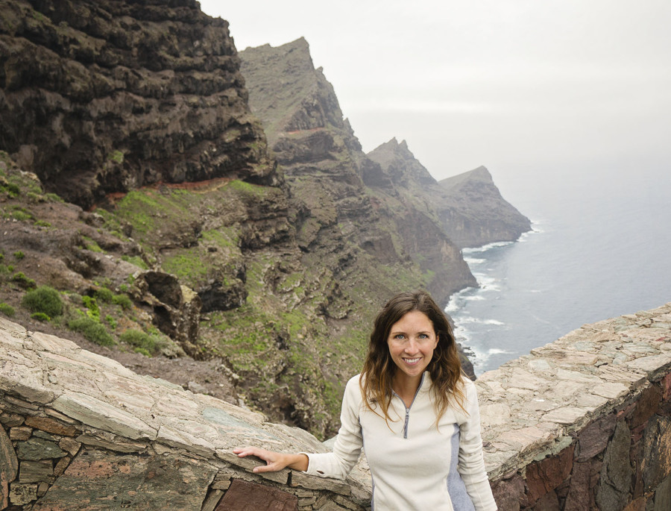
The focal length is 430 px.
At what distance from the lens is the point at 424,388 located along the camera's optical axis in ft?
9.70

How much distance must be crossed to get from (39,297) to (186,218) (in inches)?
967

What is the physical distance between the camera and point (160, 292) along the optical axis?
16.8 meters

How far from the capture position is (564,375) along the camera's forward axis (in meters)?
5.82

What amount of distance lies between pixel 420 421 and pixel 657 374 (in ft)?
15.1

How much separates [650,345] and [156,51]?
3837 centimetres

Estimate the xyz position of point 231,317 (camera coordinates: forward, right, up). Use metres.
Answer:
(29.36, -7.16, -4.26)

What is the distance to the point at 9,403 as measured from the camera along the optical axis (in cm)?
252

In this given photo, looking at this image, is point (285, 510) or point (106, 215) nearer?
point (285, 510)

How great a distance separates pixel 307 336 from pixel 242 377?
11.4 metres

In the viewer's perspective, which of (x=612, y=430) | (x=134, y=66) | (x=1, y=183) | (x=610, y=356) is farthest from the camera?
(x=134, y=66)

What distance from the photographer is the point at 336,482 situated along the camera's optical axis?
336cm

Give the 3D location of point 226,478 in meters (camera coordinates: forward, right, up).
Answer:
(2.98, -0.76, -1.56)

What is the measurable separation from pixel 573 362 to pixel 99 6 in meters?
36.8

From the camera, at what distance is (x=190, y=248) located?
3106cm

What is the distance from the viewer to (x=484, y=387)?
18.8 feet

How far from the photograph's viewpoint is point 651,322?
23.7 feet

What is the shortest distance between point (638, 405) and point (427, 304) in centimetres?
437

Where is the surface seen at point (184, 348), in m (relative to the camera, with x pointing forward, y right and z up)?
(15.20, -5.38, -3.32)

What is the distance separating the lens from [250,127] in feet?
135

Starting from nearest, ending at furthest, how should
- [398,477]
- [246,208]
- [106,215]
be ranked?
[398,477], [106,215], [246,208]

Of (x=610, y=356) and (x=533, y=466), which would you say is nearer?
(x=533, y=466)

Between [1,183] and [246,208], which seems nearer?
[1,183]
